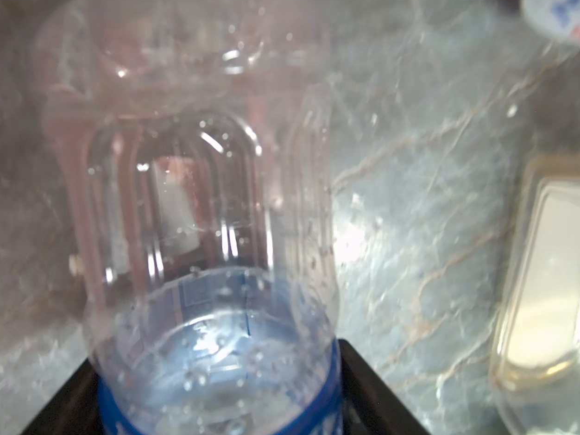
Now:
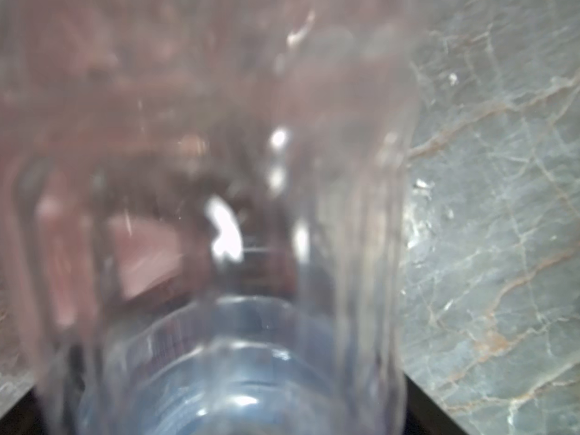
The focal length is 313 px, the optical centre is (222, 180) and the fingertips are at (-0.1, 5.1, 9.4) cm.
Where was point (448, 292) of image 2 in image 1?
[381, 285]
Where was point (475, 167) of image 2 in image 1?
[395, 186]
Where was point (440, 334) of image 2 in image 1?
[378, 321]
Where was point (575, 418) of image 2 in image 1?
[487, 389]
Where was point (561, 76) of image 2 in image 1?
[450, 119]
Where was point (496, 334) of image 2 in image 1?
[421, 319]
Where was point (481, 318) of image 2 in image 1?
[408, 306]
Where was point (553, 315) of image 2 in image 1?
[462, 302]
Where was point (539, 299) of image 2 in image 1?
[450, 289]
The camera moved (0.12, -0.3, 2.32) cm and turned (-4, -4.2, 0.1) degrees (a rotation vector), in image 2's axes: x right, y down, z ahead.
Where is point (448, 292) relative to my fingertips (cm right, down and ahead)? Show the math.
Match in image 1: (381, 285)
Lens distortion: small
Corrected for the turn = (381, 285) rotated by (4, 4.2, -0.1) degrees = (407, 265)
Parallax in x = 407 - 448 = -41 px
Pixels from centre = 407 - 222 = 185 px
Depth = (focal length * move right - pixels from centre * move ahead) / parallax = (313 * 0.12 - 185 * 2.32) / (-41) = (37.56 - 429.2) / (-41) = -391.64 / (-41) = 9.6 cm
Right of the camera ~ 6.9 cm
Down from the camera ~ 3.2 cm
From the fingertips = (right, down, depth) - fingertips = (6.9, 3.2, 9.6) - (-0.1, 5.1, 9.4) = (7.0, -1.9, 0.2) cm
Is that point where the fingertips would close? no
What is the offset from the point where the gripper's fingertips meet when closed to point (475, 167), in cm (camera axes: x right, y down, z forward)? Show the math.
Match in image 1: (395, 186)
Lens distortion: small
Corrected for the turn = (395, 186) rotated by (4, 4.2, -0.1) degrees = (426, 164)
Parallax in x = 426 - 475 = -49 px
Pixels from centre = 426 - 222 = 204 px
Depth = (focal length * move right - pixels from centre * move ahead) / parallax = (313 * 0.12 - 204 * 2.32) / (-49) = (37.56 - 473.28) / (-49) = -435.72 / (-49) = 8.9 cm
Right of the camera = (x - centre x) * depth / focal length = (475 - 222) * 8.9 / 313 = 7.2 cm
Down from the camera = (y - centre y) * depth / focal length = (167 - 180) * 8.9 / 313 = -0.4 cm
From the fingertips = (right, down, depth) - fingertips = (7.2, -0.4, 8.9) - (-0.1, 5.1, 9.4) = (7.3, -5.5, -0.5) cm
Is that point where the fingertips would close? no
